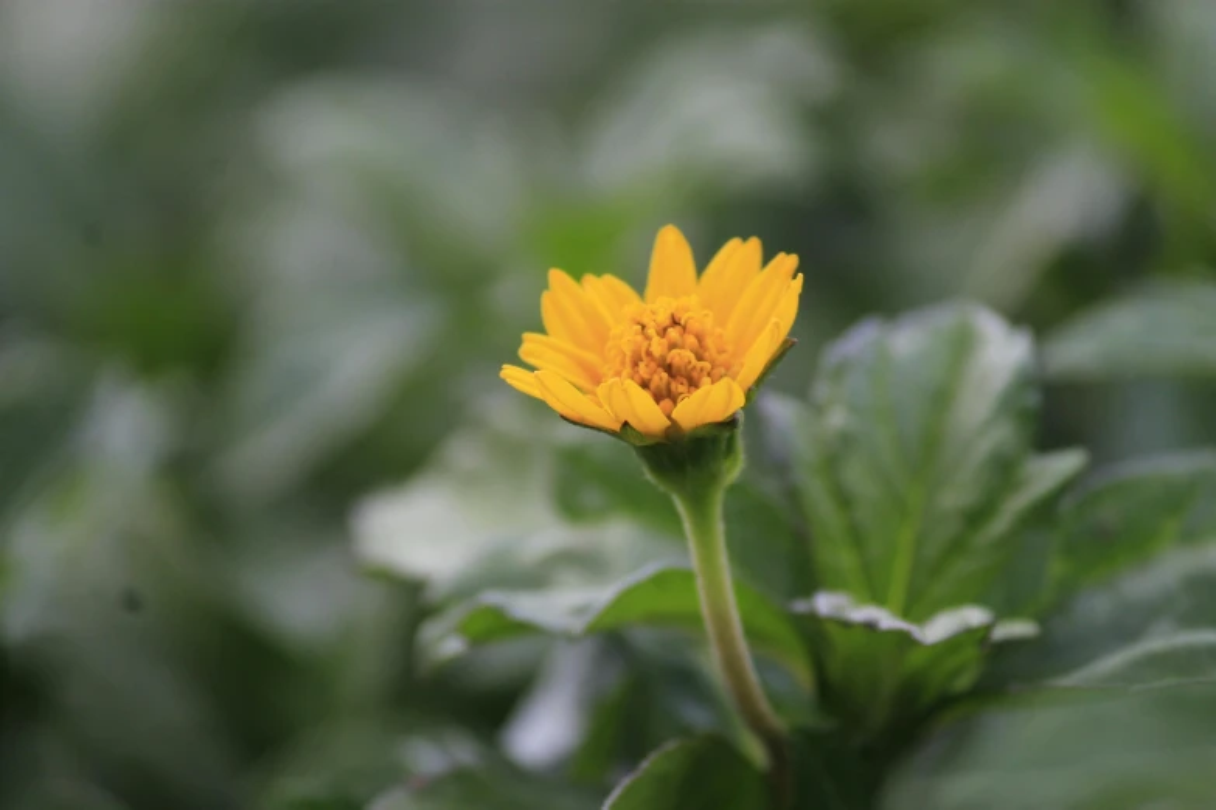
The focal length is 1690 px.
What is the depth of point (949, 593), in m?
0.141
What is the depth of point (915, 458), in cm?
14.7
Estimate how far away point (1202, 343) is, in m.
0.164
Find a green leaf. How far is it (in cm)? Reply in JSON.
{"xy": [615, 613], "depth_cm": 13.7}
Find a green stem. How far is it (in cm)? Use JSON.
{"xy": [732, 626], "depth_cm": 13.1}
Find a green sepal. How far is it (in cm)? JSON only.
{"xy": [696, 458], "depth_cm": 12.5}
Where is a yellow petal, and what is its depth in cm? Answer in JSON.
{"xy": [761, 301], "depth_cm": 12.8}
